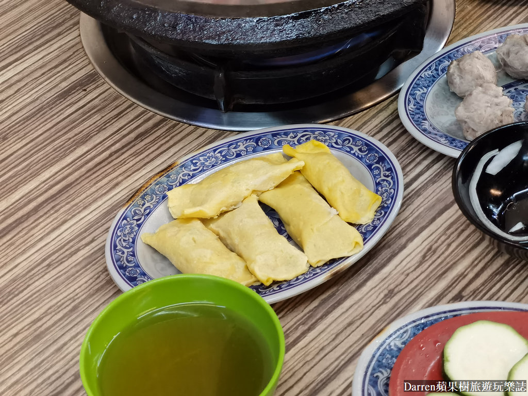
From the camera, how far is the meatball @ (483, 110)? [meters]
0.65m
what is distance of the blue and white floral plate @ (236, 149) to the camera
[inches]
27in
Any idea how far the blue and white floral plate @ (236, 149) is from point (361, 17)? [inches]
6in
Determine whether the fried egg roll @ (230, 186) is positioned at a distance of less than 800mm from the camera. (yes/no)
yes
